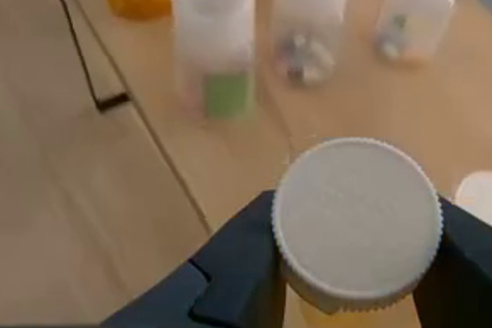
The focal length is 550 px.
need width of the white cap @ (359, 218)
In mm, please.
That'd be about 26 mm.
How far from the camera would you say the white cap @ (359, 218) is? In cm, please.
Somewhere near 8.5 cm.
